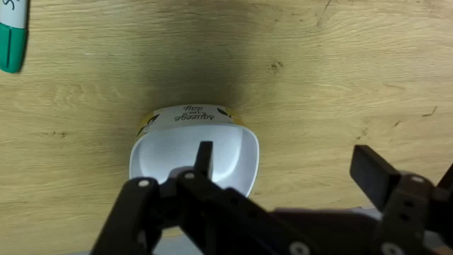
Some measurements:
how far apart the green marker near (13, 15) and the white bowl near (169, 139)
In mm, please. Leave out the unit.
223
